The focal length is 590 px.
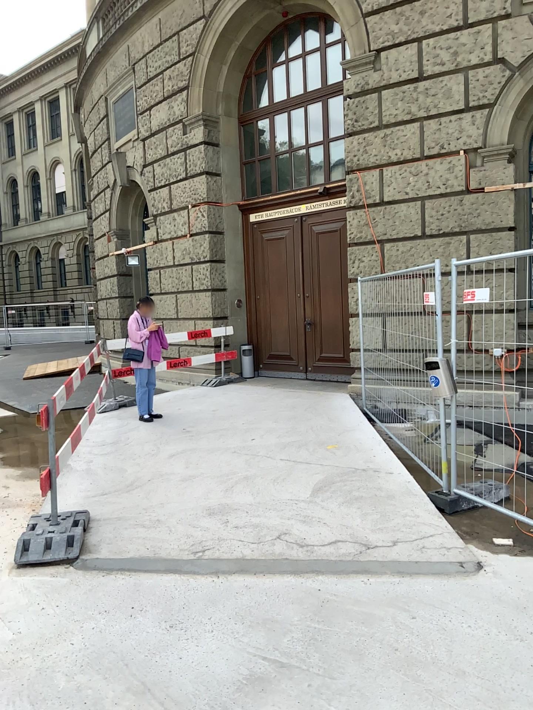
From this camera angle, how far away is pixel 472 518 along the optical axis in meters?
4.43

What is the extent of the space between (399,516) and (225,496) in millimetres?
1412

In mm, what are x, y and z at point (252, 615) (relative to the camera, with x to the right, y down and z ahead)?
(-77, 1354, 3043)

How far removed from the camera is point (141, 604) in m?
3.20

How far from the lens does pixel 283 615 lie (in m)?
3.04

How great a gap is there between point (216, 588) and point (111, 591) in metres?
0.60

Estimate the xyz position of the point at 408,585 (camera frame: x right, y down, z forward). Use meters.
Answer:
(0.80, 1.32, 3.37)

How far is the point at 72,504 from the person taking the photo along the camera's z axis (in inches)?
185

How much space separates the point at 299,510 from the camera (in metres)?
4.52

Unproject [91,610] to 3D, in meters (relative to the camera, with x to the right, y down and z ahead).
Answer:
(-0.94, 1.37, 3.15)

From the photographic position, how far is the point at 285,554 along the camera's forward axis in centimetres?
377

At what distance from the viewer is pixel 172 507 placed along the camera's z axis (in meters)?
4.61

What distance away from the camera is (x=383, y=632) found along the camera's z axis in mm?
2867

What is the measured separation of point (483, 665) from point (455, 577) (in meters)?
0.89

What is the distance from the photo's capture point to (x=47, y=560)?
146 inches
